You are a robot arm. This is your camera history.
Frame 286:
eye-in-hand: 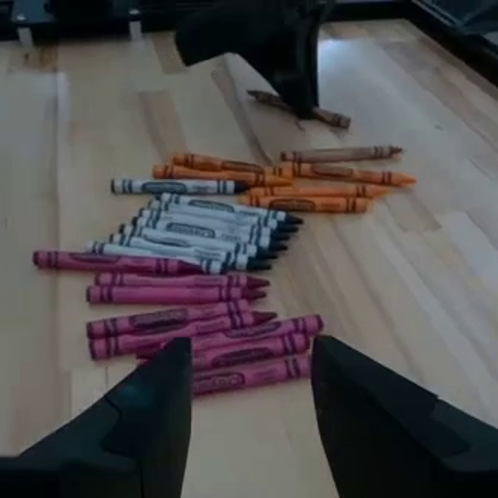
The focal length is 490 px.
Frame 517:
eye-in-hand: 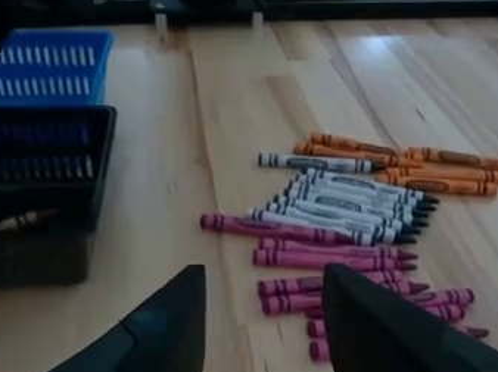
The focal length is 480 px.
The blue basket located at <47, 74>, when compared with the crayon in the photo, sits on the left.
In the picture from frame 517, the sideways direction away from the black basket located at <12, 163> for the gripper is right.
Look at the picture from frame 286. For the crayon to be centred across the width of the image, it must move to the right.
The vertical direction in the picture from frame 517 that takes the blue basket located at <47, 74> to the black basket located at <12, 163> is down.
